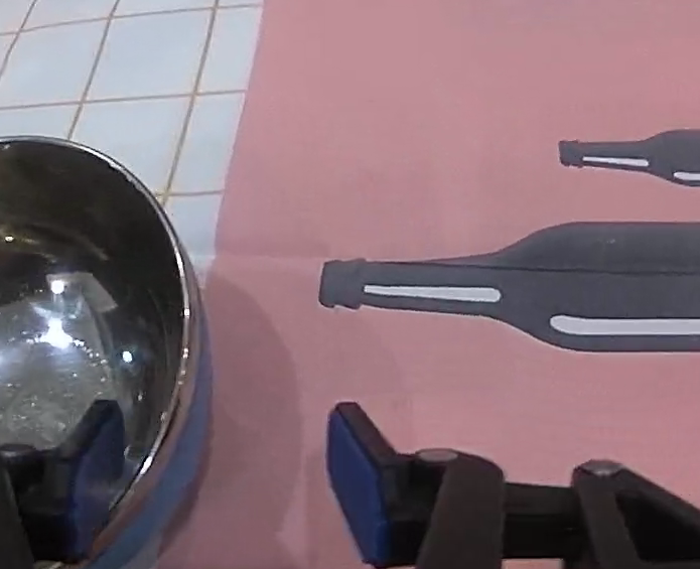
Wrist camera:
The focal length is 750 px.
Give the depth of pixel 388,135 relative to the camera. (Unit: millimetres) 253 mm
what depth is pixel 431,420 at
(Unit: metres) 0.205 m
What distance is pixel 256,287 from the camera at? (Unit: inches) 9.1 in
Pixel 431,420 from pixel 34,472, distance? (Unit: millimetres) 131 mm
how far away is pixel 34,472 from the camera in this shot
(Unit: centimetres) 9.1 cm
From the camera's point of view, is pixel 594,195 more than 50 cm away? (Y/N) N
